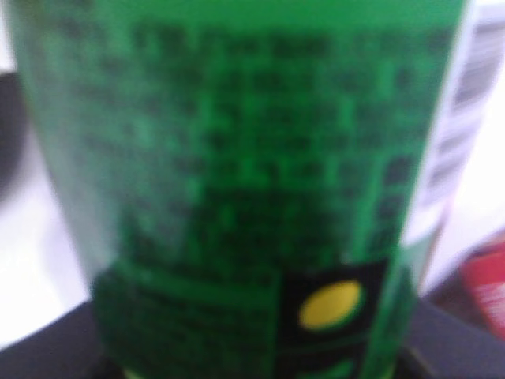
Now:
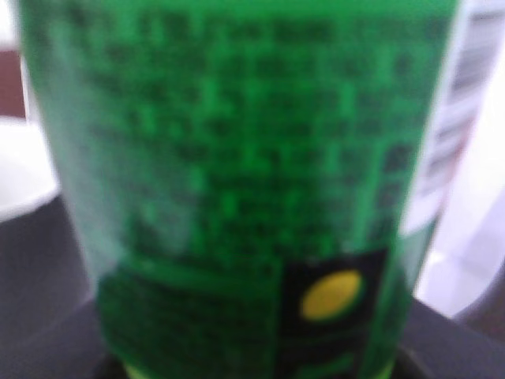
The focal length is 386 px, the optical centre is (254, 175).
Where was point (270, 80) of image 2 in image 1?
moved
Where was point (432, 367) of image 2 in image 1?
on the gripper
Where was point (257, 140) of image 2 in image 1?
moved
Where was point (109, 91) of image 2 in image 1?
moved
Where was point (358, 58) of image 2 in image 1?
moved
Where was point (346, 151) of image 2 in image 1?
moved
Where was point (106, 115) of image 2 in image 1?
moved
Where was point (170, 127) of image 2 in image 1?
moved
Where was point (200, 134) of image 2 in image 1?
moved
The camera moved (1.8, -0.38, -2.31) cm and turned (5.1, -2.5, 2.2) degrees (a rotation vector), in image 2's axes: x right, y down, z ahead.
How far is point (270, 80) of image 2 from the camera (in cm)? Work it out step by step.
Match in image 1: it moved, so can't triangulate
Estimated depth ≈ 4.0 cm
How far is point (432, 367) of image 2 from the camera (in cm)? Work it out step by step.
Match in image 1: it moves with the camera, so can't triangulate
Estimated depth ≈ 6.2 cm
